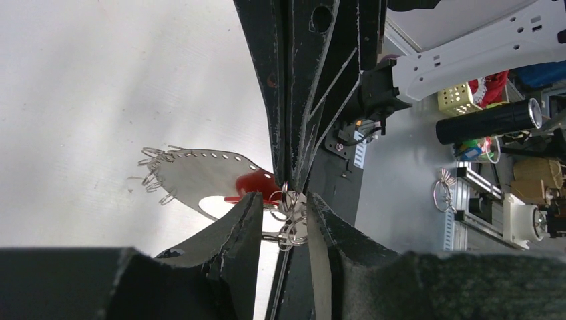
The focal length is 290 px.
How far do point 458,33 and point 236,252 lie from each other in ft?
2.821

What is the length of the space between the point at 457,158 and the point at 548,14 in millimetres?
550

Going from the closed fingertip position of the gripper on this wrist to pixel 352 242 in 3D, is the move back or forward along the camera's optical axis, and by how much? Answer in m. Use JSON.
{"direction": "back", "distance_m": 0.067}

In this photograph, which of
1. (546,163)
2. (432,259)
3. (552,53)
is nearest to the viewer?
(432,259)

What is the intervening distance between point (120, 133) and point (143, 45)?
124 mm

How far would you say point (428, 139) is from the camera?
0.749 metres

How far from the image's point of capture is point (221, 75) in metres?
0.441

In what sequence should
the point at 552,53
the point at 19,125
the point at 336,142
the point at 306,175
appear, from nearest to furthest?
the point at 306,175 → the point at 19,125 → the point at 552,53 → the point at 336,142

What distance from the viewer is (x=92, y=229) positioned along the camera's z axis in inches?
12.79

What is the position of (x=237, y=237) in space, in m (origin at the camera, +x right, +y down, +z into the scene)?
(-0.014, 0.022, 0.086)

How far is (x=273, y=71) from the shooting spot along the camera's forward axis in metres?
0.127

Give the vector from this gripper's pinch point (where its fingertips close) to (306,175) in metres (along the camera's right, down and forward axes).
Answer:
(0.012, -0.012, 0.004)

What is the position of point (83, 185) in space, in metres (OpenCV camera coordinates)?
(-0.231, 0.025, 0.326)

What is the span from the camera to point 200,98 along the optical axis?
419mm

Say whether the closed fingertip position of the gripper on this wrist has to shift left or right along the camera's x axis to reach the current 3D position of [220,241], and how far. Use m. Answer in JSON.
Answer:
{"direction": "left", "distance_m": 0.017}

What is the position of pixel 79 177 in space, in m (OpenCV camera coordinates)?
(-0.235, 0.016, 0.324)

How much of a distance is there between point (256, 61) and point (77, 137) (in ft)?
0.996

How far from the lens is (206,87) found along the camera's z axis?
42.5cm

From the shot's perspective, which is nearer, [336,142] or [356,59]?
[356,59]

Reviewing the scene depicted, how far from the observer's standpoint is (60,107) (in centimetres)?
32.4

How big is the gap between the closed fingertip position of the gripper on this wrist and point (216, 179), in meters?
0.048

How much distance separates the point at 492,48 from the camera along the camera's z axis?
36.1 centimetres

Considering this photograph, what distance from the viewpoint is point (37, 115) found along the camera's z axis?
1.022ft

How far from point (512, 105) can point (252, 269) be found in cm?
77.3

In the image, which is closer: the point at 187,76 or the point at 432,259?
the point at 432,259

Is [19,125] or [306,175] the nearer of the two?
[306,175]
